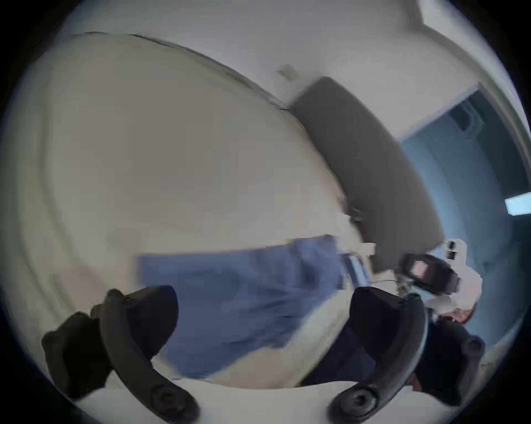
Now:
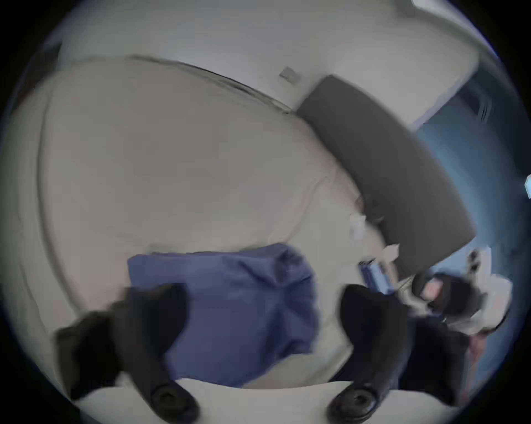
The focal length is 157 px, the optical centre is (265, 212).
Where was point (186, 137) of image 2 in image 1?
[205, 132]
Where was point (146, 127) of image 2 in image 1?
[164, 115]
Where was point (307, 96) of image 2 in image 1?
[301, 94]
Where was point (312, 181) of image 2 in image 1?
[308, 182]
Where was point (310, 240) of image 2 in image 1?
[310, 235]
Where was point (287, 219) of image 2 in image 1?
[294, 217]
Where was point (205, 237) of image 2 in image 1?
[239, 232]
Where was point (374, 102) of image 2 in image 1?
[366, 112]
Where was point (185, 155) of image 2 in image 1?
[208, 151]
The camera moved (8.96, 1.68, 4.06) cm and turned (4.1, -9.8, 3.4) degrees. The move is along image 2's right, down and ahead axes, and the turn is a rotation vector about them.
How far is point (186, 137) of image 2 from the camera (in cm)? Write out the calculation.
Match in image 1: (205, 132)
Lens distortion: too large to triangulate
Estimated depth ≈ 30.4 cm
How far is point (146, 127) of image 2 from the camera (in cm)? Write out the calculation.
Match in image 1: (164, 115)
Lens distortion: too large to triangulate
Estimated depth ≈ 25.6 cm
